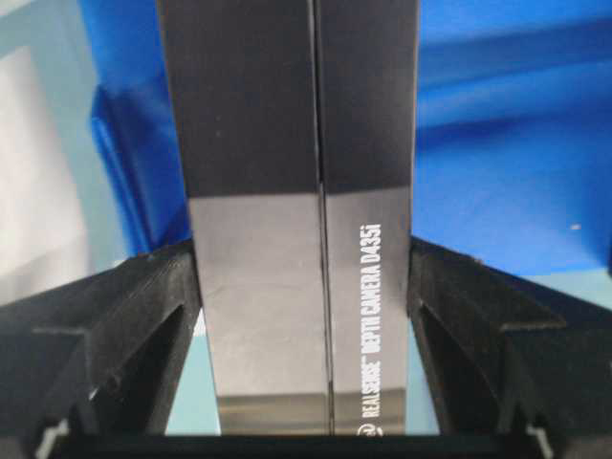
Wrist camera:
Operator: Is pixel (272, 296) farther from the camera than pixel (189, 384)? Write 1 for yes and 0 for no.
Robot: 0
Operator: Roughly how far is pixel (189, 384) from pixel (318, 340) in the actual scene? Measure in inches.
Robot: ~6.7 inches
Operator: Distance between pixel (272, 296) and pixel (496, 50) please
Measure in inches.
Robot: ~5.3 inches
Operator: Is pixel (318, 340) nearer the camera than pixel (569, 304), or is it the reverse?
Robot: Pixel (569, 304)
